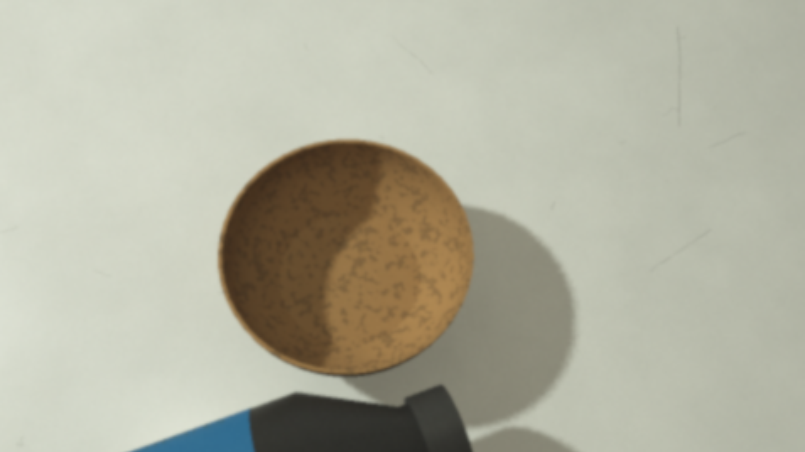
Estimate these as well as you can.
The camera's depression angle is 64°.
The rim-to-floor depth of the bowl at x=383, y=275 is 2.8 centimetres.
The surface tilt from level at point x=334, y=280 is 0°.
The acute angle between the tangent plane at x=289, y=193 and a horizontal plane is 57°.
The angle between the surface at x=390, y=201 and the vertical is 46°.
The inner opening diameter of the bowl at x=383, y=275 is 8.8 centimetres.
